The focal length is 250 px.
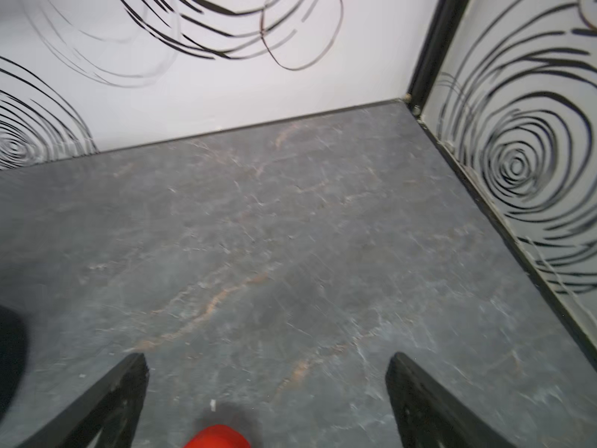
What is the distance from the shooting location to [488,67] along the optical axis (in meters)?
0.372

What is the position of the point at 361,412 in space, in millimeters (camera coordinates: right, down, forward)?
(53, 153, 227)

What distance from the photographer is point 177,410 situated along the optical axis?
0.220 m

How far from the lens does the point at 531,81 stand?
323mm

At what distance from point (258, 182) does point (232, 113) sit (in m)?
0.173

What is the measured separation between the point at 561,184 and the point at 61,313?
582 mm

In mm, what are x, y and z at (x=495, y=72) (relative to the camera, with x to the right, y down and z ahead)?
(254, -185, 363)

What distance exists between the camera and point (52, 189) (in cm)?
36.8

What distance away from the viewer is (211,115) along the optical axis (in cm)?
45.2

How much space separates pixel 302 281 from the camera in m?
0.291

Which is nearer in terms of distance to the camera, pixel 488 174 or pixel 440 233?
pixel 440 233

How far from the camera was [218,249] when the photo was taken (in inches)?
12.27

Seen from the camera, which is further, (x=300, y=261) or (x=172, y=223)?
(x=172, y=223)

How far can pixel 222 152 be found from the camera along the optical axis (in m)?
0.410

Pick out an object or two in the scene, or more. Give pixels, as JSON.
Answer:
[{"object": "lid", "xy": [217, 435]}]

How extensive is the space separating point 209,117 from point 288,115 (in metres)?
0.152

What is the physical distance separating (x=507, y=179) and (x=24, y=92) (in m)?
0.740

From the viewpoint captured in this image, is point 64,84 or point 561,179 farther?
point 64,84
